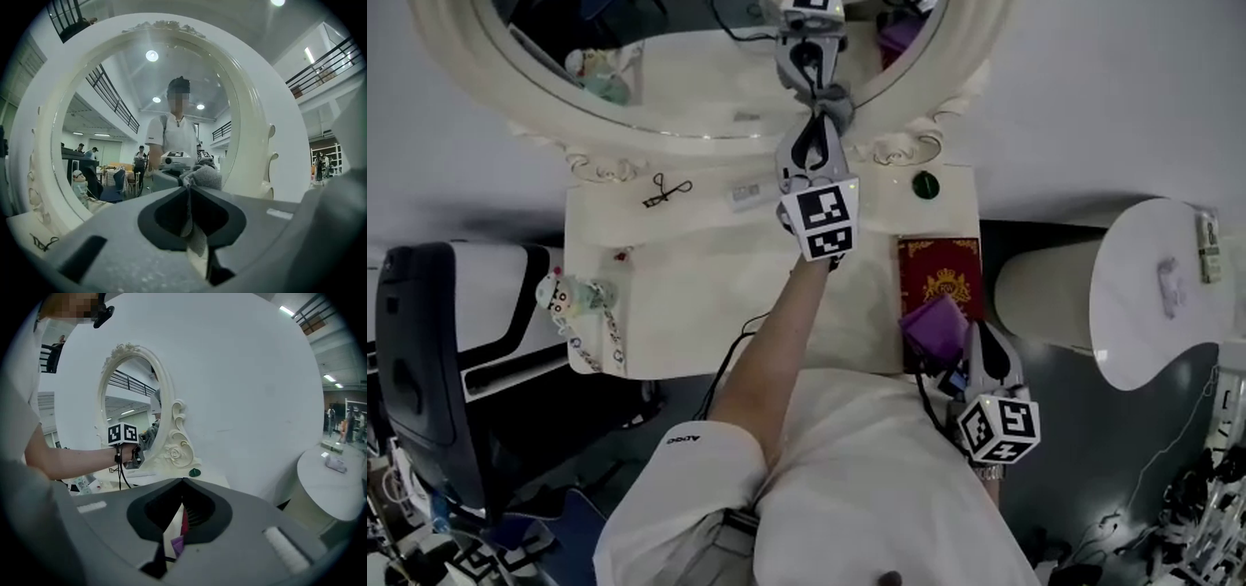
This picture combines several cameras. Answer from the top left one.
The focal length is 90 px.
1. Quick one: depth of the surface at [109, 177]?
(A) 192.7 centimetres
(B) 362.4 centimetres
(A) 192.7 centimetres
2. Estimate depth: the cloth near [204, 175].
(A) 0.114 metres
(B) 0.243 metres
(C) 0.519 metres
(A) 0.114 metres
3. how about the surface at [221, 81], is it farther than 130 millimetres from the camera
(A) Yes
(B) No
(A) Yes
